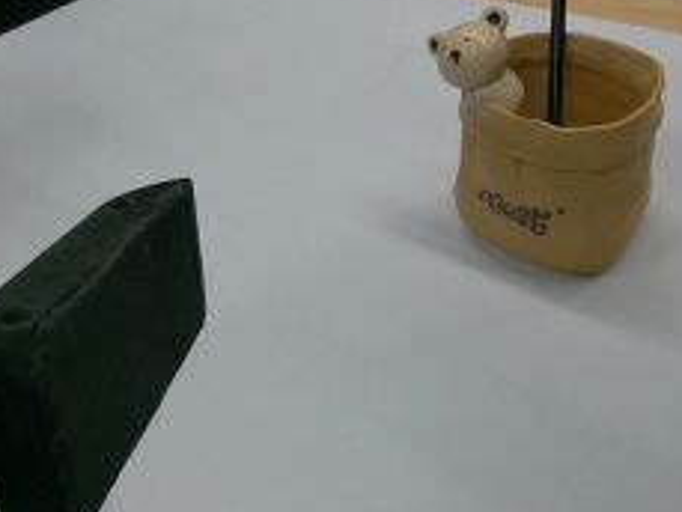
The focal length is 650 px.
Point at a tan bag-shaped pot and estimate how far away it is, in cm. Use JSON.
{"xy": [552, 189], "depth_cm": 24.2}
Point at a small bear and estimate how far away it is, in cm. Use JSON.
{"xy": [469, 46], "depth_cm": 23.2}
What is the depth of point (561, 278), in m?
0.270
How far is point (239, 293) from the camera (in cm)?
28.6
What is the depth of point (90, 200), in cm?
35.3
